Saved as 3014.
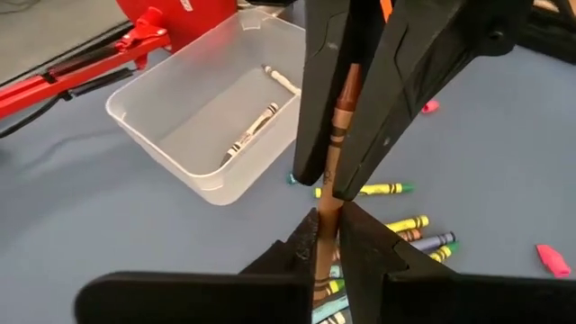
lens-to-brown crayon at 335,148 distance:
0.089 m
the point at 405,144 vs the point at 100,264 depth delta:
0.062 m
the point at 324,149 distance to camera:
0.090 m
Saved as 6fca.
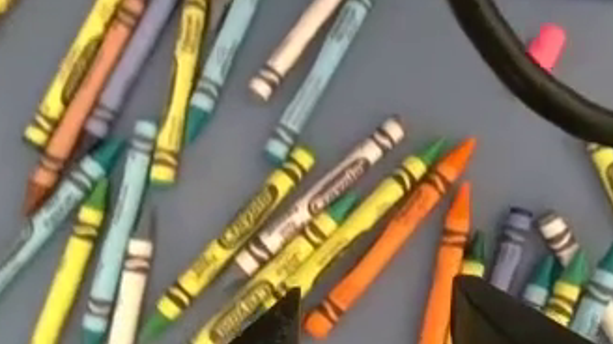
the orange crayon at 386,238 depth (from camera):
0.217 m
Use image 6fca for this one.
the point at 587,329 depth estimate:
0.207 m
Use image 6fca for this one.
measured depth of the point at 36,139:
0.219 m
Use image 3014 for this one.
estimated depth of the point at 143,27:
0.298 m
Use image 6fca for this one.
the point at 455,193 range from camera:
0.226 m
